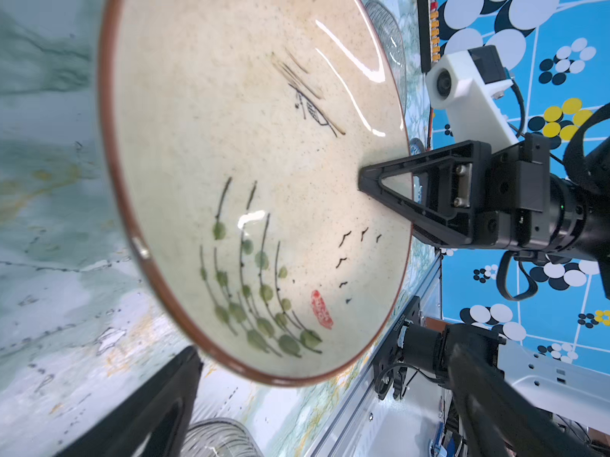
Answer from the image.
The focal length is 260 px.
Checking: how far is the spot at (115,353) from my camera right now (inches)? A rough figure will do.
6

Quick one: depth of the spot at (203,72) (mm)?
89

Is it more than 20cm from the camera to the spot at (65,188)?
No.

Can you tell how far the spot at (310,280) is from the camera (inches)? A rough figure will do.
5

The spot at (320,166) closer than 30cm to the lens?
Yes.

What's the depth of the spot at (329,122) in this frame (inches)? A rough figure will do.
6

